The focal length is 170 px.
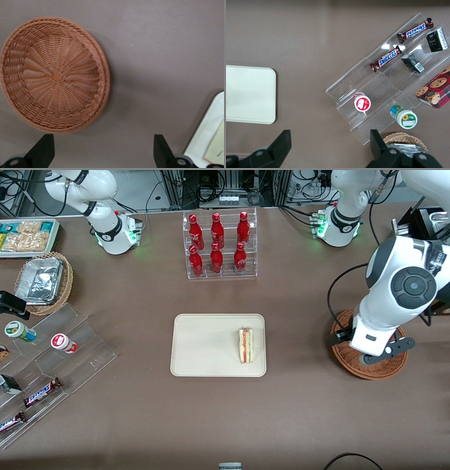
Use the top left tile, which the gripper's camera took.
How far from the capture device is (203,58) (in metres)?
0.408

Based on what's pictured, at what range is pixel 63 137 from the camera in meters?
0.519

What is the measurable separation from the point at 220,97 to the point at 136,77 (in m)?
0.217

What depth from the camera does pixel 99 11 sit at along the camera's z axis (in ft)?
1.391

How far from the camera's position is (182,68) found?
421 mm

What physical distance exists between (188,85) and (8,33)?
0.504 meters

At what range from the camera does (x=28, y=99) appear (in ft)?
1.601

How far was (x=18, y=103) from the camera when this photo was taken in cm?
46.9

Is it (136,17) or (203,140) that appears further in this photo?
(203,140)

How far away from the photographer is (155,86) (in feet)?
1.450

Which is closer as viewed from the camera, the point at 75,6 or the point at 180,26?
the point at 180,26

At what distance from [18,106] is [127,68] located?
0.311 m

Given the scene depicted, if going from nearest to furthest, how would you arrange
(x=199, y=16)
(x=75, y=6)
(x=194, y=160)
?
(x=199, y=16), (x=75, y=6), (x=194, y=160)

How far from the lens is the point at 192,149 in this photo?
0.457 metres

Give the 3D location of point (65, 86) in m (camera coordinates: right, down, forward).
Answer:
(-0.126, 0.008, 0.466)

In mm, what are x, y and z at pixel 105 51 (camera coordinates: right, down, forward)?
(-17, -85, 442)

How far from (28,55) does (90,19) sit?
0.640 ft

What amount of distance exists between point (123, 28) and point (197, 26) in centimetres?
17.8

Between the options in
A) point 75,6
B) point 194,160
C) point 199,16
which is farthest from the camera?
point 194,160

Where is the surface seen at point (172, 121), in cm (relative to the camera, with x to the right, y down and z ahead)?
(16.4, 10.0, 45.4)

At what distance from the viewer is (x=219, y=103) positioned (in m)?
0.419

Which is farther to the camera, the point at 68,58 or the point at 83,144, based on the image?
the point at 83,144

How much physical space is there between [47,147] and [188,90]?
0.385 metres
